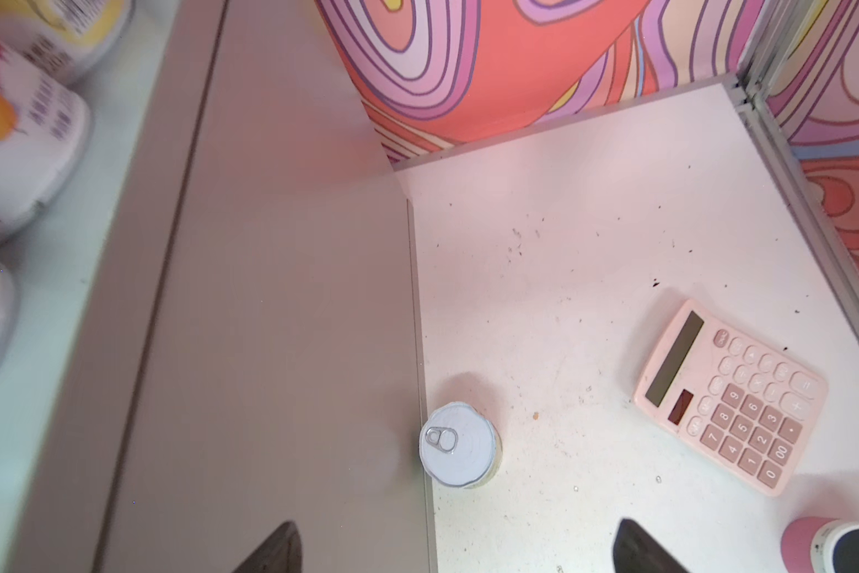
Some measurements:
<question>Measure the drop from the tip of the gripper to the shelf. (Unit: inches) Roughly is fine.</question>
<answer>12in</answer>
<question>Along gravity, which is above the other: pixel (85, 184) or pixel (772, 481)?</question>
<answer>pixel (85, 184)</answer>
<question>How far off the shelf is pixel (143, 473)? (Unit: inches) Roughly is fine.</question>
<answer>13in</answer>
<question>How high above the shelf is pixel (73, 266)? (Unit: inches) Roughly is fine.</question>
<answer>14in</answer>
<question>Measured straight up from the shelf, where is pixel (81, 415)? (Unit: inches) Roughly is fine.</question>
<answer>14in</answer>
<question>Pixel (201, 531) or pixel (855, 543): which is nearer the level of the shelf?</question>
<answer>pixel (855, 543)</answer>
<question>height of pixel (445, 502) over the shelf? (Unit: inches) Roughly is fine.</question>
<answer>0in</answer>
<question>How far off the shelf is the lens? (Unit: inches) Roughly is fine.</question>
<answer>16in</answer>
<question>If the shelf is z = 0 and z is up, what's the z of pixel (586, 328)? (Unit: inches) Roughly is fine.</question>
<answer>0in</answer>
